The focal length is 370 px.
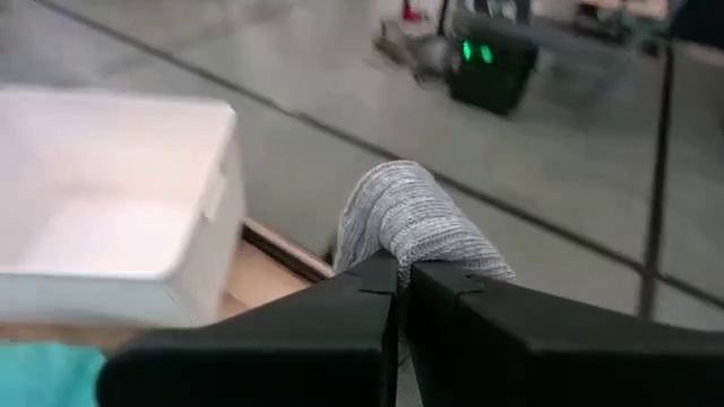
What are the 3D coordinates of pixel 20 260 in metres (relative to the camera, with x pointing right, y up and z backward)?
(-0.557, -0.089, -0.595)

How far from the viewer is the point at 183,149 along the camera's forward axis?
622 mm

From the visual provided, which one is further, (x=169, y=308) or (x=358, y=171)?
(x=358, y=171)

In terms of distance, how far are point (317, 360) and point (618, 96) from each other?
3729mm

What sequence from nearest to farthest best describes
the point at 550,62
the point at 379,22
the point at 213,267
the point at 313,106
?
the point at 213,267 → the point at 313,106 → the point at 550,62 → the point at 379,22

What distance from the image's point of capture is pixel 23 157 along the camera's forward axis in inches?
23.37

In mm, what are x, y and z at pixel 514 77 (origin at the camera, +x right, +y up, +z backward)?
(1058, 902, -2572)

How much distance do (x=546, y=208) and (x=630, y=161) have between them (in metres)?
0.869

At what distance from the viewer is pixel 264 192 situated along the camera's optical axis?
2035mm

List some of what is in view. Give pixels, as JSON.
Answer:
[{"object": "grey knitted sock", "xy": [408, 217]}]

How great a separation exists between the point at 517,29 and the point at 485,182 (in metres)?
1.109

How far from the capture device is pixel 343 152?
234.6 cm

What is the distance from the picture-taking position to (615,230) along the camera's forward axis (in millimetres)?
1953

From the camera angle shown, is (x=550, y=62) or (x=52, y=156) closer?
(x=52, y=156)

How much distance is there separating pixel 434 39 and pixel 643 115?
1.865m

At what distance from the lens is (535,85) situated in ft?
9.965

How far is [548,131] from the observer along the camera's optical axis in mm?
2594

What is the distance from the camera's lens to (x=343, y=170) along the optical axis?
2.214 meters
